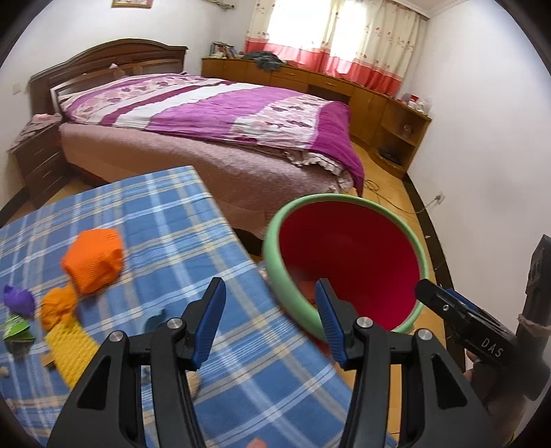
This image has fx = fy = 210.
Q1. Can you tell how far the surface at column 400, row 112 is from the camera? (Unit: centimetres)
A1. It's 186.2 centimetres away.

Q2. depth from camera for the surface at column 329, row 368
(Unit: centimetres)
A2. Roughly 17.4 centimetres.

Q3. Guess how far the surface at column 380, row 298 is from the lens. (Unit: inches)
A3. Around 13.5 inches.

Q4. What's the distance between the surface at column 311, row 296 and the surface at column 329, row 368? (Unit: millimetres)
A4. I get 256 millimetres.

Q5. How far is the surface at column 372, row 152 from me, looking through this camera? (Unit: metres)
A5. It's 2.246 metres away.

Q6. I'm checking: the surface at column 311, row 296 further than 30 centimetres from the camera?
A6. Yes

